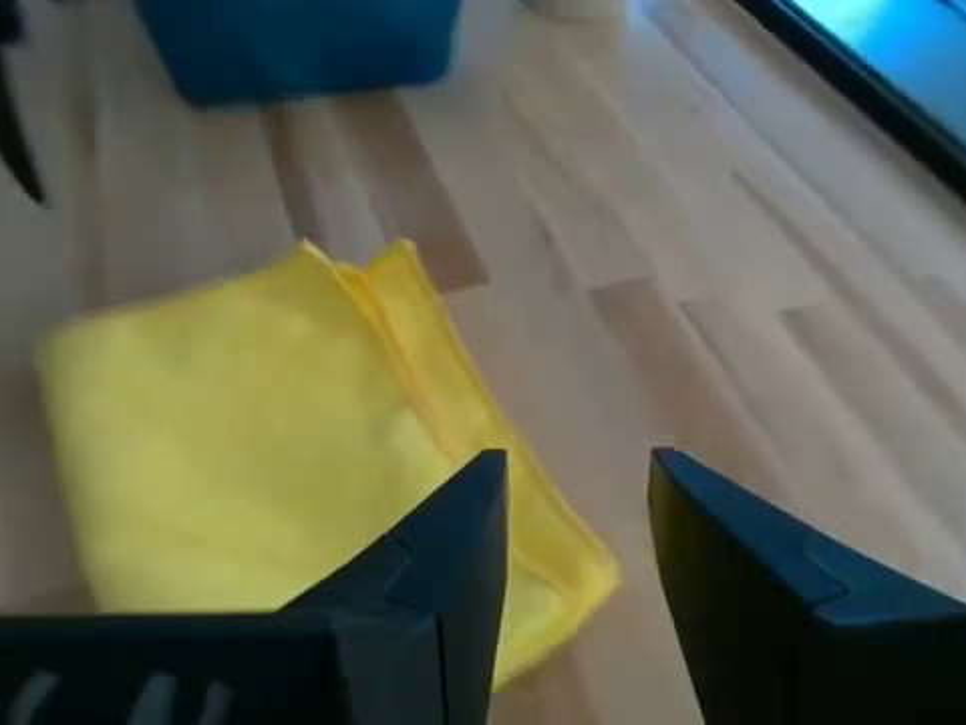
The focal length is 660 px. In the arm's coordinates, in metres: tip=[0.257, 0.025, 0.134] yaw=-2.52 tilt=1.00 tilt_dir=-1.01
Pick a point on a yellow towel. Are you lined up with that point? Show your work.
Yellow towel: at (274, 405)
Going straight down, the gripper lands at: (510, 668)
Gap right in the image ≈ -0.102 m
Gap up in the image ≈ 0.099 m
Image right, in the arm's axes = (cos(yaw), sin(yaw)) = (cos(-2.52), sin(-2.52)) = (-0.813, -0.582)
Image up, in the arm's axes = (-sin(yaw), cos(yaw)) = (0.582, -0.813)
Move = gap right × image right + gap up × image up = -0.102 × (-0.813, -0.582) + 0.099 × (0.582, -0.813) = (0.141, -0.021) m
Goal = tip + move = (0.257, 0.025) + (0.141, -0.021) = (0.398, 0.004) m
Length of the move = √(0.141² + (-0.021)²) = 0.143 m
Lined up (within 0.02 m)? 0.143 ≥ 0.02, so no
